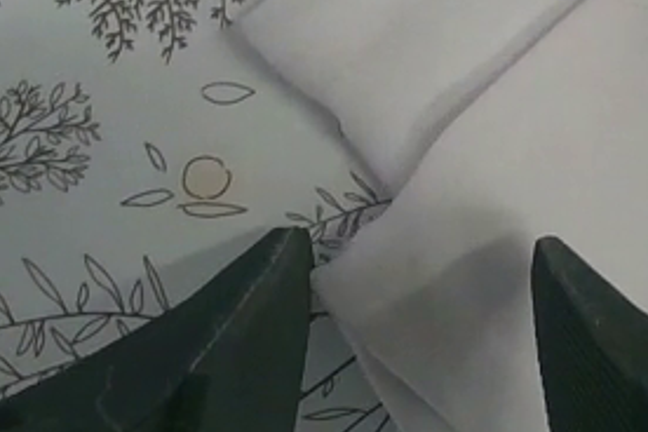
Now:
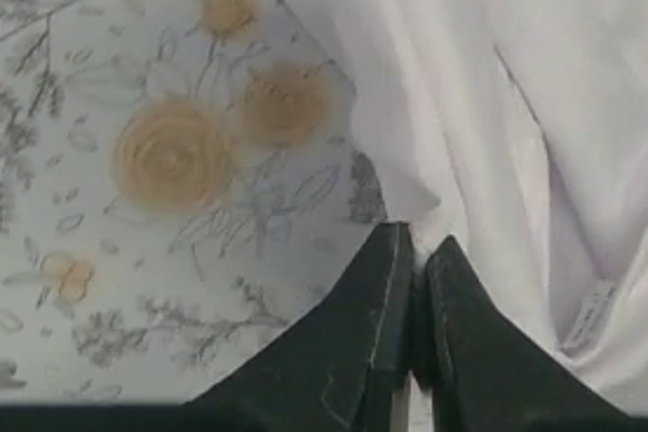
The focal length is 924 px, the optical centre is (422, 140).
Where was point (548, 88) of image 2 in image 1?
out of view
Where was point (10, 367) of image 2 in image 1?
out of view
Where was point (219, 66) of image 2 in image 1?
out of view
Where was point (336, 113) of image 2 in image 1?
out of view
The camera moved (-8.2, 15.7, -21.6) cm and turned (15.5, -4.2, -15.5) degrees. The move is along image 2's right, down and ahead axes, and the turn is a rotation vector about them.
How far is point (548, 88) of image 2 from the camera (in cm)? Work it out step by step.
Match in image 1: out of view, so can't triangulate
Depth by eye ≈ 31.6 cm
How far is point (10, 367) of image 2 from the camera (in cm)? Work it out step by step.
Match in image 1: out of view, so can't triangulate
Depth by eye ≈ 29.3 cm
